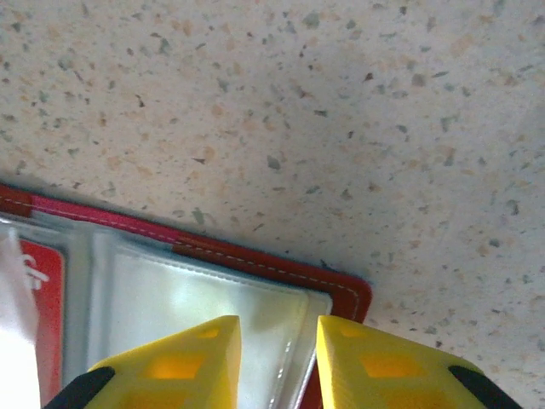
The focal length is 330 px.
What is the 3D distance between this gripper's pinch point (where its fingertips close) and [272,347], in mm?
9

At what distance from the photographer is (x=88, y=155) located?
9.4cm

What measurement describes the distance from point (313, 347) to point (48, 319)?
0.261ft

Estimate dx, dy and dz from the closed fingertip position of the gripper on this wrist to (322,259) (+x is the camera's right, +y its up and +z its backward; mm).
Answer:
(13, 20, -3)

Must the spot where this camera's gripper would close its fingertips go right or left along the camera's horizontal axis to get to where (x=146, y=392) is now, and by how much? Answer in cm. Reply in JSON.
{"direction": "left", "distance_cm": 2.4}

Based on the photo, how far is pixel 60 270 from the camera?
0.093 meters

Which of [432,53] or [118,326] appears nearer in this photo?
[432,53]

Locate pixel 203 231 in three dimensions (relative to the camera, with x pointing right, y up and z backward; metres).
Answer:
(-0.021, -0.007, -0.097)

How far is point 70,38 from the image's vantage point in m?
0.084

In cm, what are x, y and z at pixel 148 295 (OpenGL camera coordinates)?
(-3.6, -2.5, -9.7)

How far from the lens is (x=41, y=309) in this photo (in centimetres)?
9.7

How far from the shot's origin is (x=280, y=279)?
95mm

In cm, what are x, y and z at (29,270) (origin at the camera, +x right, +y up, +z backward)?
(-6.9, -1.8, -9.3)

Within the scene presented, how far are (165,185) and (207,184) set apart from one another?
1.2 centimetres

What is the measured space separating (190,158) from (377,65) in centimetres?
5.3

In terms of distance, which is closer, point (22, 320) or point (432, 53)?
point (432, 53)

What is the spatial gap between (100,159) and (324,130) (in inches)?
2.47

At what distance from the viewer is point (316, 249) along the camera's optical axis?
3.76 inches

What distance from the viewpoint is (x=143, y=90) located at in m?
0.087

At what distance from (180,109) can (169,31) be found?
0.019m

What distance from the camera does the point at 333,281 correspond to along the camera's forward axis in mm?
94

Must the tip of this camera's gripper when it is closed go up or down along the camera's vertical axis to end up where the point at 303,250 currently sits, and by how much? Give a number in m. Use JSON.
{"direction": "up", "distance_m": 0.023}

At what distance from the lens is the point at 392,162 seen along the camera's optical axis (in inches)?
3.38

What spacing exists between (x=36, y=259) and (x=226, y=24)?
0.081 meters
